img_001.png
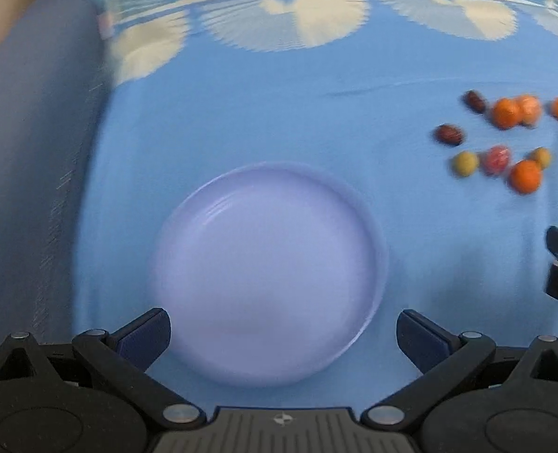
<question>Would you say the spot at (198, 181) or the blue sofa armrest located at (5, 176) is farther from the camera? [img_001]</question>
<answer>the spot at (198, 181)</answer>
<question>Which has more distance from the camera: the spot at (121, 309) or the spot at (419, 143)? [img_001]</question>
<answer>the spot at (419, 143)</answer>
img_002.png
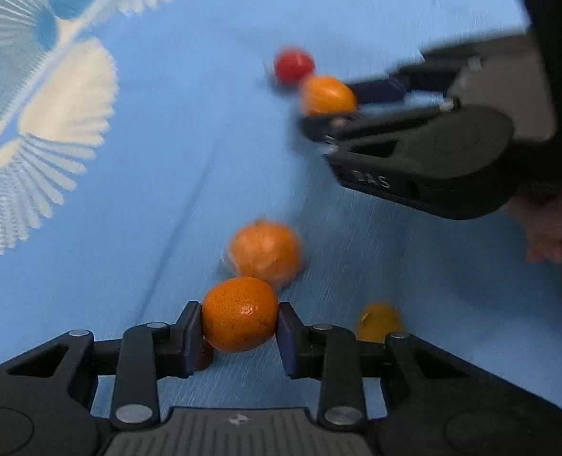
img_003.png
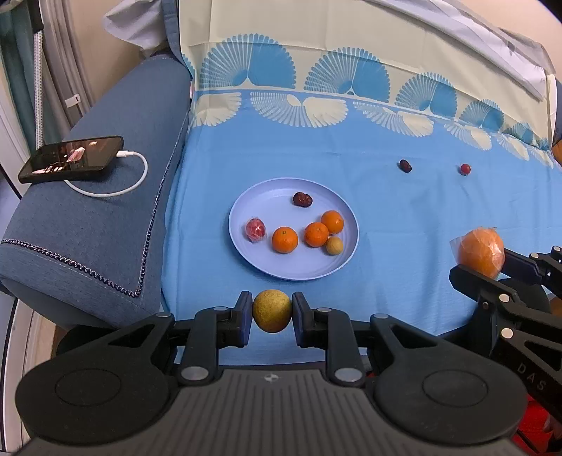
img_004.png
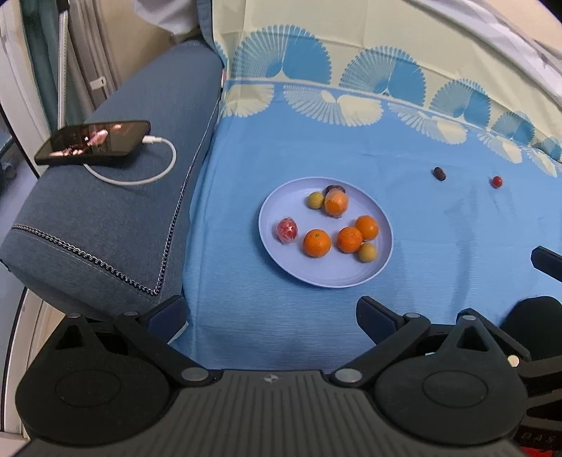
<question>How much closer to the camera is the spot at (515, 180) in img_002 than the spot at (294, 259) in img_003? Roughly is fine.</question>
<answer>288mm</answer>
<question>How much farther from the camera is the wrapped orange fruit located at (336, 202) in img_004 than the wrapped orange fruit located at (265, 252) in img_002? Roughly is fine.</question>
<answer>217mm</answer>
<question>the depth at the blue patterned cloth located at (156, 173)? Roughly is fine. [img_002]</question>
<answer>229mm</answer>
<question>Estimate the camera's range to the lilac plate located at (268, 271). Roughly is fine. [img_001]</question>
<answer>308mm</answer>
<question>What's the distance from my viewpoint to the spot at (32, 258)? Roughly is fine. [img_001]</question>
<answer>268mm</answer>
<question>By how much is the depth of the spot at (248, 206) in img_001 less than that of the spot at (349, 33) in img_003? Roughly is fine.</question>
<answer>217mm</answer>
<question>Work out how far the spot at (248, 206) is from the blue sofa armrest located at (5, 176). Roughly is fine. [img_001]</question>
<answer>247mm</answer>
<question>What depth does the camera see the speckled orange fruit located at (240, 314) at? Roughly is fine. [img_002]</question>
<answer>135mm</answer>
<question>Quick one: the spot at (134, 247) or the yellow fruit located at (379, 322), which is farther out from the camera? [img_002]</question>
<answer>the spot at (134, 247)</answer>
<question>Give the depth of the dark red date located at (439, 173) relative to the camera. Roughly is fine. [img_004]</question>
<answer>477mm</answer>
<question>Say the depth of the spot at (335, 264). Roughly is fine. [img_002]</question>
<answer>188mm</answer>
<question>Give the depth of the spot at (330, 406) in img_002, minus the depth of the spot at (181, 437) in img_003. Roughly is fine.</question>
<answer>28mm</answer>
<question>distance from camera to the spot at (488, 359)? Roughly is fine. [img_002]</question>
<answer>153mm</answer>
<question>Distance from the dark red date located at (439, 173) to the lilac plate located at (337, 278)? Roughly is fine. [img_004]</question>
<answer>360mm</answer>
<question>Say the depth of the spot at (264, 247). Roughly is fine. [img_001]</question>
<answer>319mm</answer>
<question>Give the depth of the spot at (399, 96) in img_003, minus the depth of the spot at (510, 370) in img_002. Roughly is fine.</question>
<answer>542mm</answer>
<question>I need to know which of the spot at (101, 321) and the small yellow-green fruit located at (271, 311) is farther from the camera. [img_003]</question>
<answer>the spot at (101, 321)</answer>
